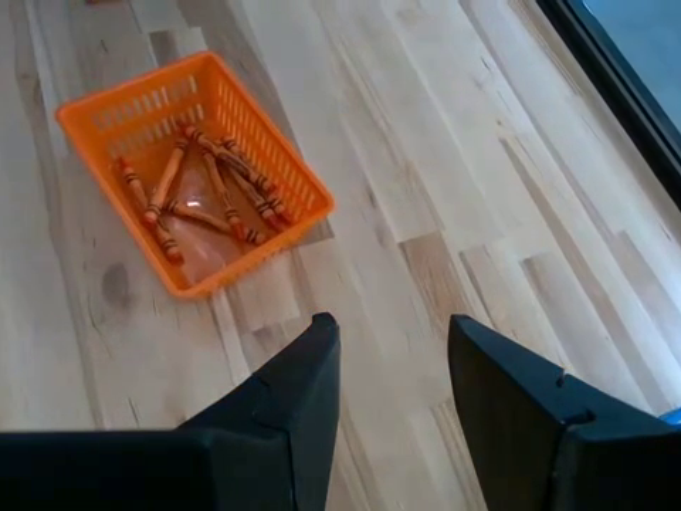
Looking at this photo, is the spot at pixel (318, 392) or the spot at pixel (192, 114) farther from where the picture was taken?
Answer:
Ranking the spot at pixel (318, 392) and the spot at pixel (192, 114) by depth, the farther comes out as the spot at pixel (192, 114).
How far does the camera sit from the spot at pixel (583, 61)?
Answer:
The distance between the camera and the spot at pixel (583, 61) comes out to 46.7 centimetres.
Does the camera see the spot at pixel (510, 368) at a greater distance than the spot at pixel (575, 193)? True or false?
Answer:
False.
